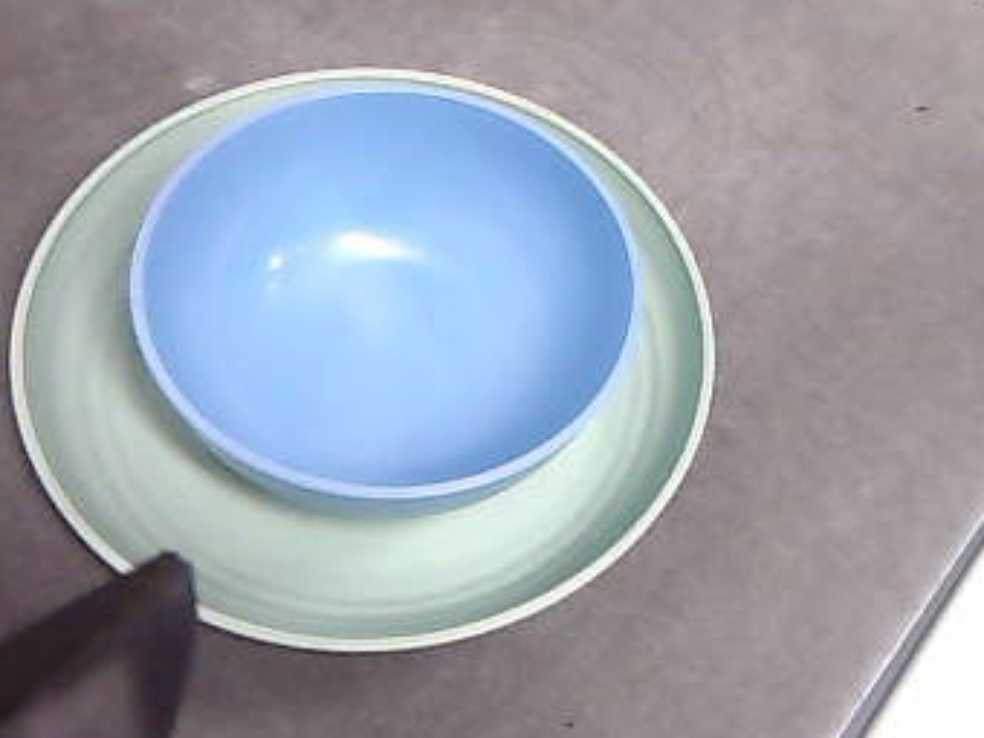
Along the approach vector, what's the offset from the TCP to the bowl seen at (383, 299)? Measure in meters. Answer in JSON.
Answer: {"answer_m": 0.280}
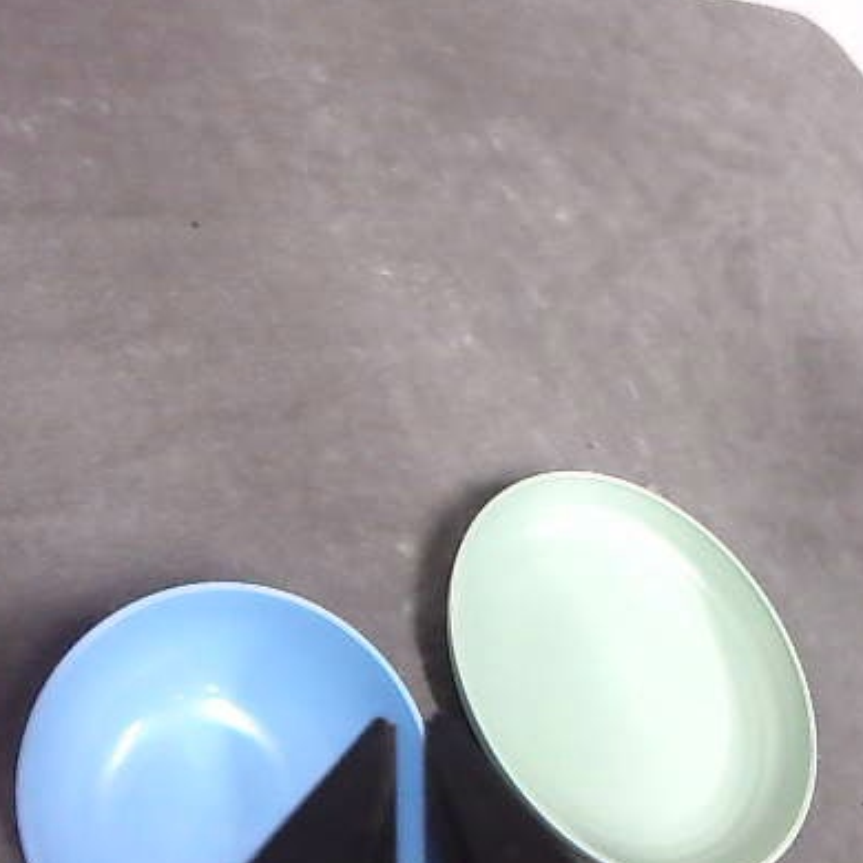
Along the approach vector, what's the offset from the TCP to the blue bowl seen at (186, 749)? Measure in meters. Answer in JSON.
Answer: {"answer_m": 0.206}
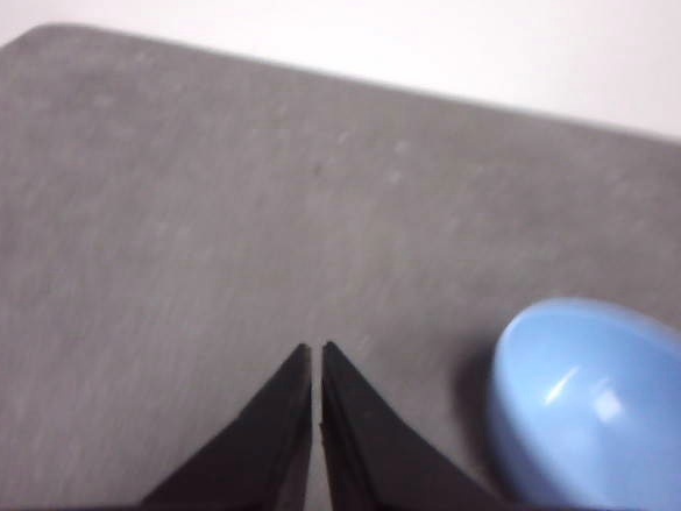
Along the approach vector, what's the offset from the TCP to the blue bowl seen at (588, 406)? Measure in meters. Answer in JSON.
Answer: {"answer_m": 0.141}
